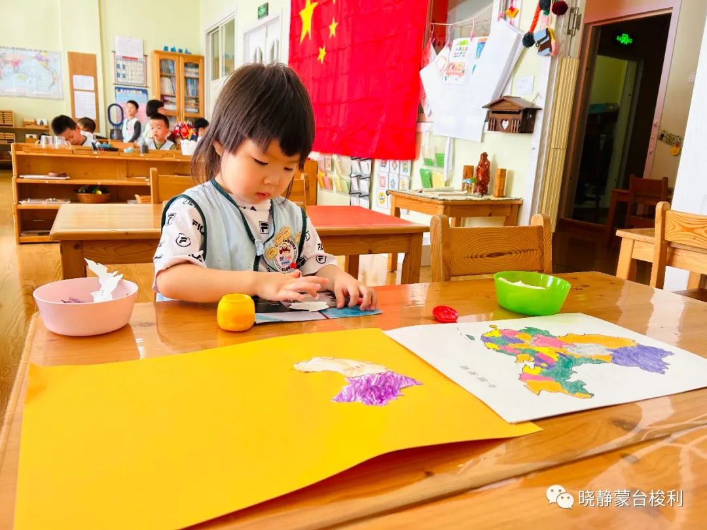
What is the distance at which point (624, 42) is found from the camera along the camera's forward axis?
19.3ft

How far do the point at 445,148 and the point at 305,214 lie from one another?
8.56 feet

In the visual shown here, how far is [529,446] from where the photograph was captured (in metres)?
0.50

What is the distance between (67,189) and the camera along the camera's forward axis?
14.0 feet

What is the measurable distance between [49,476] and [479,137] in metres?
3.30

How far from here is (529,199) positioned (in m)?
3.10

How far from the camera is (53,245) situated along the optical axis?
12.8ft

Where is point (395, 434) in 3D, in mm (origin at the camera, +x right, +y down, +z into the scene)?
(38, 156, 488)

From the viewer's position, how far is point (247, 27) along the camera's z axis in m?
6.78

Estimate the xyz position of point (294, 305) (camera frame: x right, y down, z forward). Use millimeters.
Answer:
(-99, 68, 892)

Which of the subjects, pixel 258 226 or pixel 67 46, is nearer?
pixel 258 226

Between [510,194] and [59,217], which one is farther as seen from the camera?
[510,194]

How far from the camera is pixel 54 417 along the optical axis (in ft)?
1.61

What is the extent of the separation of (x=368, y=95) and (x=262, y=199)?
3335 millimetres

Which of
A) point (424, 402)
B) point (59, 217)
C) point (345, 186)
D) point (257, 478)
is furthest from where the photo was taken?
point (345, 186)

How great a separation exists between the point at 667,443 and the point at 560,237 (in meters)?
5.05

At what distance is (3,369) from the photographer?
1.82 metres

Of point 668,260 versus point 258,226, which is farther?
point 668,260

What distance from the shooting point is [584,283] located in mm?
1172

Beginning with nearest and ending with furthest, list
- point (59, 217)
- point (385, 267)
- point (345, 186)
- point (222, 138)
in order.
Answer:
1. point (222, 138)
2. point (59, 217)
3. point (385, 267)
4. point (345, 186)

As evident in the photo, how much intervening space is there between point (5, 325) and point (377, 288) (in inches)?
78.1

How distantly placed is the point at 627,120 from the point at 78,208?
6084 millimetres

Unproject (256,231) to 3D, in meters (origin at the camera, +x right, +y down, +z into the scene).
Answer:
(-0.21, -0.07, 1.13)
